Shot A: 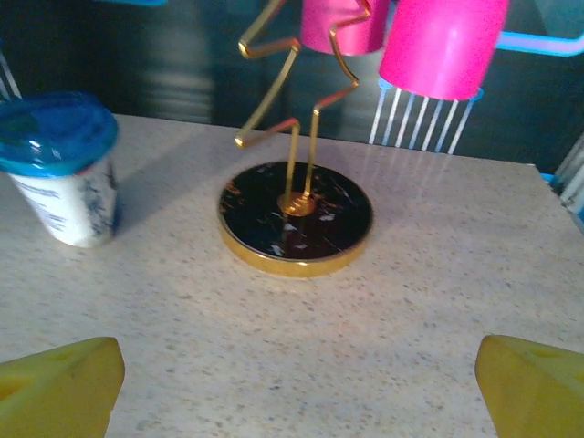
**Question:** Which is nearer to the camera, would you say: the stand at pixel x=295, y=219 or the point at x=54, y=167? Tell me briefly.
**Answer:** The point at x=54, y=167 is closer.

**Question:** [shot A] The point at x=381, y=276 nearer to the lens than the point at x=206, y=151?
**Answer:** yes

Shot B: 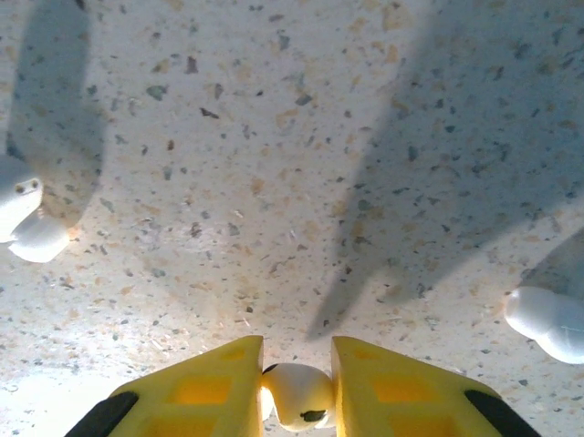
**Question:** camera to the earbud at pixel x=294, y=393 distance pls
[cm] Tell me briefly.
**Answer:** That's 8.2 centimeters.

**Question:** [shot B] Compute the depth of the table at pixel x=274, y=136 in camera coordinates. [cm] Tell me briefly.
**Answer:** 7.9 centimeters, roughly.

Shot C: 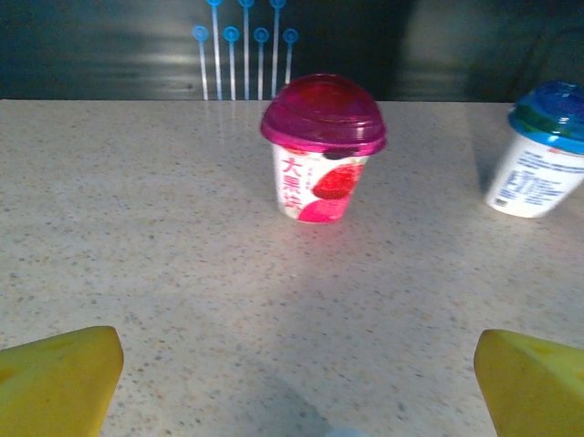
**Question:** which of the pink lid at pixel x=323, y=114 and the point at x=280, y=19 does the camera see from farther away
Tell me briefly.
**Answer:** I'd go with the point at x=280, y=19.

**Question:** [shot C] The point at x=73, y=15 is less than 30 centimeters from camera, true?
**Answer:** no

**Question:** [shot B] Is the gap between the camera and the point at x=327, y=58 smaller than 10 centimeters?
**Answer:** yes

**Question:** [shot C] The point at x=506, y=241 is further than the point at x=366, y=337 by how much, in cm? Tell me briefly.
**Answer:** My estimate is 8.0 centimeters.

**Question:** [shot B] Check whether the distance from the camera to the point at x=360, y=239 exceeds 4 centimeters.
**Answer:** yes

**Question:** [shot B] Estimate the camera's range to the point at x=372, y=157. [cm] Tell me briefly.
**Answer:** Around 7.9 centimeters.

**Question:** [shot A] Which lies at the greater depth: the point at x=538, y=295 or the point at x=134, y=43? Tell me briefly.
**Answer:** The point at x=134, y=43 sits farther back.

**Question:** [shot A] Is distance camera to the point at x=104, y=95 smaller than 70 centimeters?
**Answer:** yes

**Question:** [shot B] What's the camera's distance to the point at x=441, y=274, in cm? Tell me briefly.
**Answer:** That's 9.1 centimeters.

